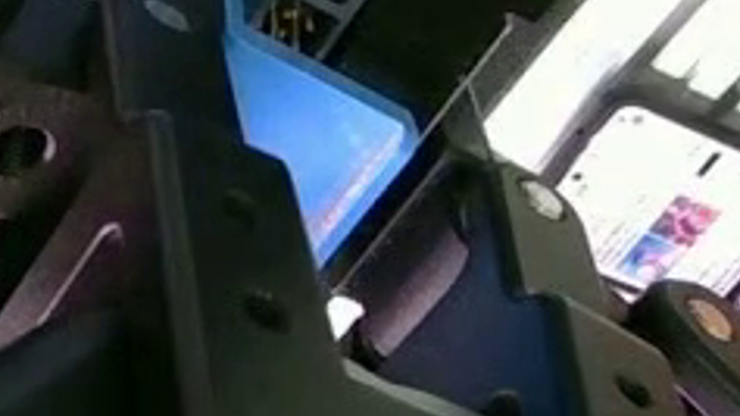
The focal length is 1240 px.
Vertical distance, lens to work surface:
39 cm
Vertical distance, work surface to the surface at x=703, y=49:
0 cm
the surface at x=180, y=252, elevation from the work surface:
32 cm
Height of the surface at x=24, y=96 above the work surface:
29 cm
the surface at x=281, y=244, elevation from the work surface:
32 cm
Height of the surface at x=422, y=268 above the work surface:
29 cm
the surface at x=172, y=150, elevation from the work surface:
31 cm
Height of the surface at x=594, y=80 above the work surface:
0 cm
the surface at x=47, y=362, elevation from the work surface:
33 cm
